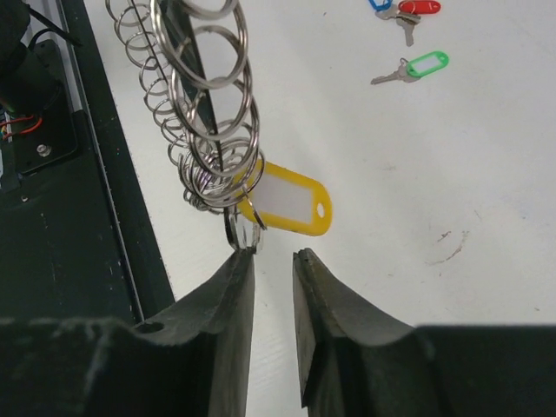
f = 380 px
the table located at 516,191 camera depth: 13.0 inches
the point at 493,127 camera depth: 14.2 inches
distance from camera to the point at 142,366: 1.6 inches
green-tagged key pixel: 420,65
